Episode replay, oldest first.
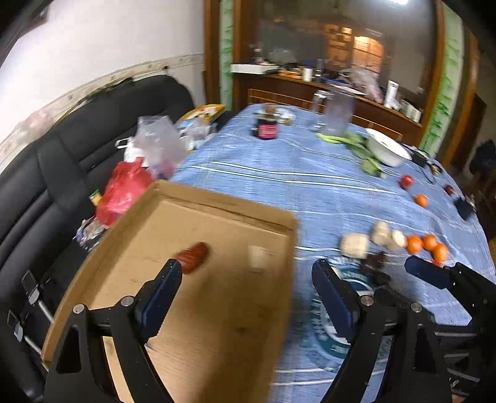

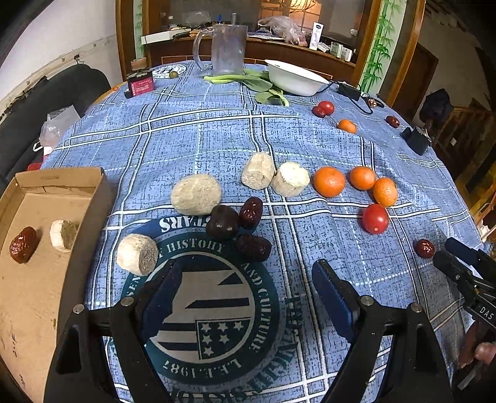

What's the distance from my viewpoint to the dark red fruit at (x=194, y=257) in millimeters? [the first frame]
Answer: It's about 192mm away.
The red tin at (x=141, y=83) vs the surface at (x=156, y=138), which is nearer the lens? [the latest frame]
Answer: the surface at (x=156, y=138)
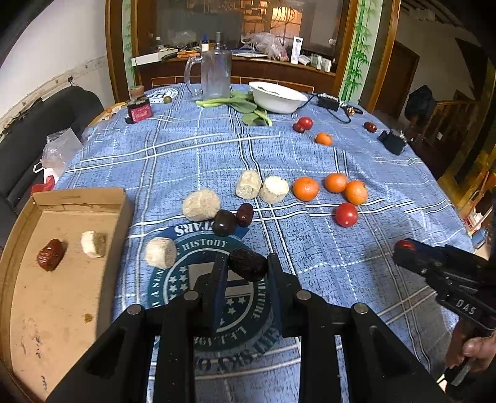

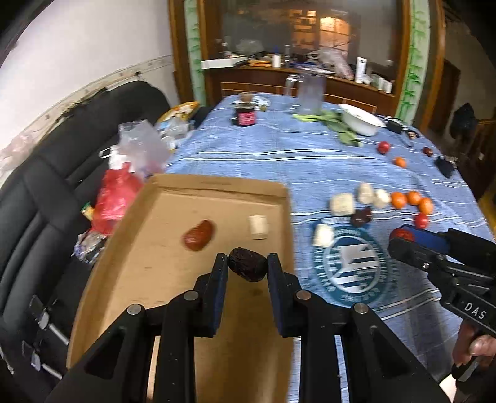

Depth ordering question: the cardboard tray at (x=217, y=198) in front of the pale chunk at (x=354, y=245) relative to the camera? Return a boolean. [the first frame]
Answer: False
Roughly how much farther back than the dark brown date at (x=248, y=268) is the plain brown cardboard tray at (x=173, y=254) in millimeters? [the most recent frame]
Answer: My estimate is 103mm.
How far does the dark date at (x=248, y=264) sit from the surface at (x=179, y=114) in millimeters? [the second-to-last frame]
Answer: ~410mm
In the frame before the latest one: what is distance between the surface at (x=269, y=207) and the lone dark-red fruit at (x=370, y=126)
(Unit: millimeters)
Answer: Roughly 470mm in a straight line.
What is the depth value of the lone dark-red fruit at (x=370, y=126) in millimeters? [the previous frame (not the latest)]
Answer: Roughly 446mm.
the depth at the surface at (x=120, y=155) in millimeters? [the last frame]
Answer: 618mm, roughly.
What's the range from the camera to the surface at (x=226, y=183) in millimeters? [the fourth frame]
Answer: Maybe 273mm.
